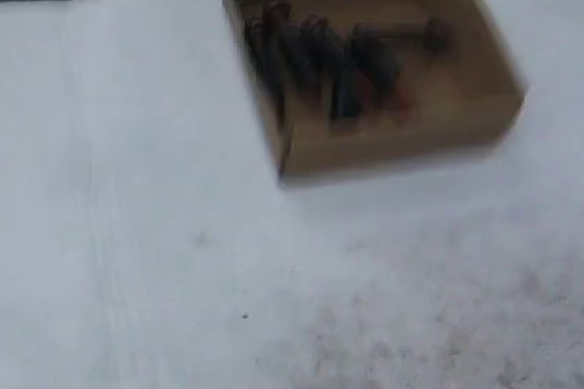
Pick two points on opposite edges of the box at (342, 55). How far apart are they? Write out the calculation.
True span ≈ 16.1 cm
Edges: (252, 71), (495, 28)
Span in pixels = √((495 - 252)² + (71 - 28)²) = 247 px
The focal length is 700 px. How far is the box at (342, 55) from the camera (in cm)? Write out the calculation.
Depth = focal length · true span / span in pixels = 700 · 16.1 / 247 = 45.6 cm
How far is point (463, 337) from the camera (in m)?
0.408
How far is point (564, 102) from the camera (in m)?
0.500
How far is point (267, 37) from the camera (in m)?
0.486
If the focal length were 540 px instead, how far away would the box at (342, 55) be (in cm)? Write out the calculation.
Depth = focal length · true span / span in pixels = 540 · 16.1 / 247 = 35.2 cm
